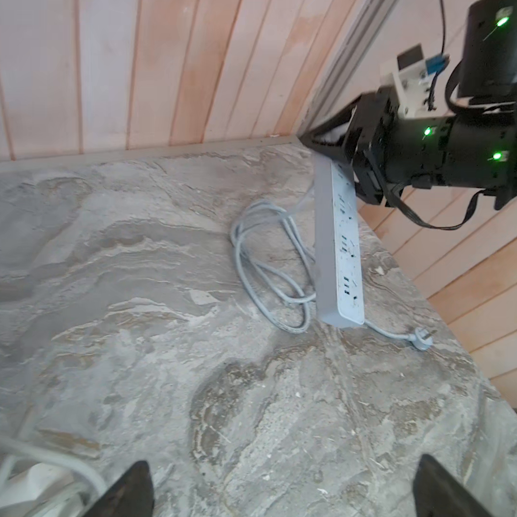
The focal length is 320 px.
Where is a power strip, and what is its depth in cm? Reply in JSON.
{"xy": [338, 264], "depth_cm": 30.1}
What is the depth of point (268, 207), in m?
0.526
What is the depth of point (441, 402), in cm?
50.7
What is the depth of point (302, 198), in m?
0.568
